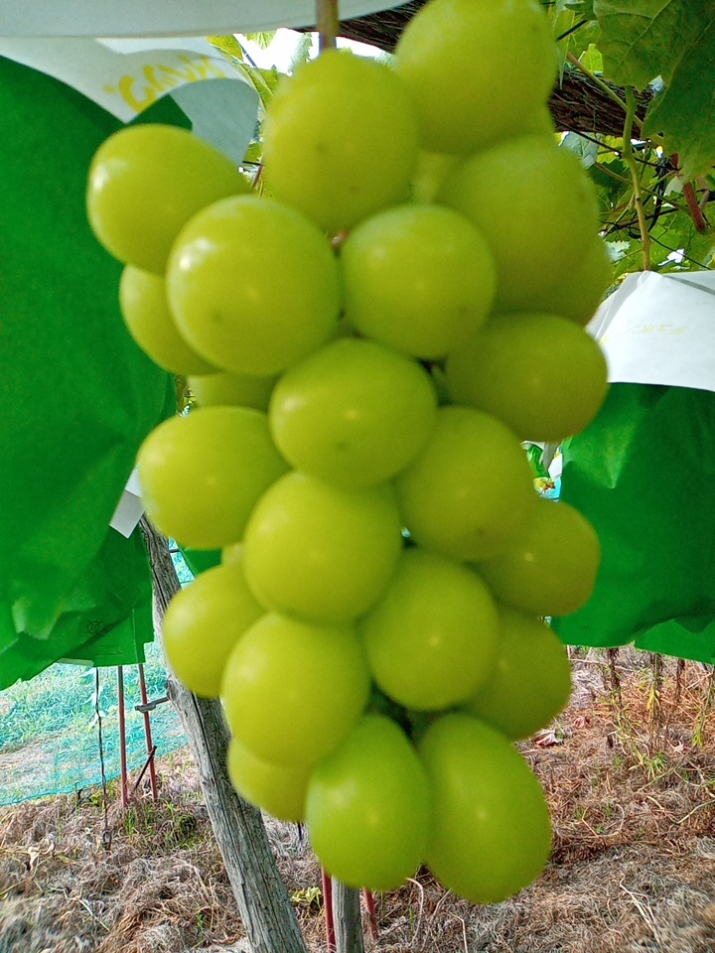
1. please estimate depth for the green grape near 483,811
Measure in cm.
20.0 centimetres
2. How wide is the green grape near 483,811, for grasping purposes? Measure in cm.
2.1 centimetres
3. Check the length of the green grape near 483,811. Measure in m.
0.035 metres
